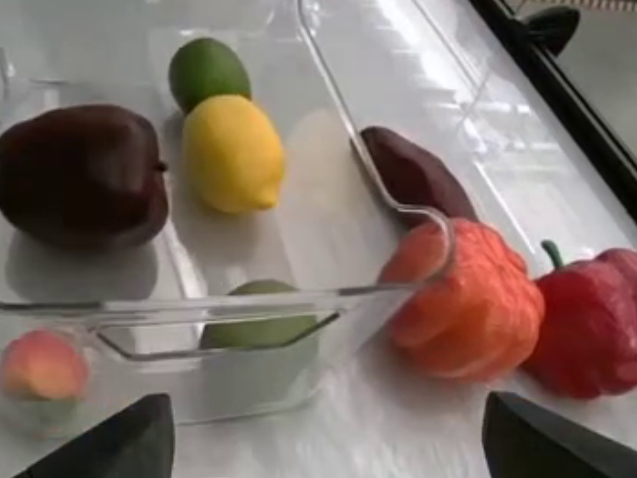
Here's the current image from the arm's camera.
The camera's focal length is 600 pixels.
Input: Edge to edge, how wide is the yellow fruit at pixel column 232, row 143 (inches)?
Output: 2.1 in.
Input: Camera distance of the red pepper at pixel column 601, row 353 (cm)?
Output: 29.3 cm.
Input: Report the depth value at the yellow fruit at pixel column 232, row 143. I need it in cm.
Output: 30.2 cm.
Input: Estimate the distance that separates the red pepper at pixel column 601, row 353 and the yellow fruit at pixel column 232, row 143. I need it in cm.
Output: 21.1 cm.
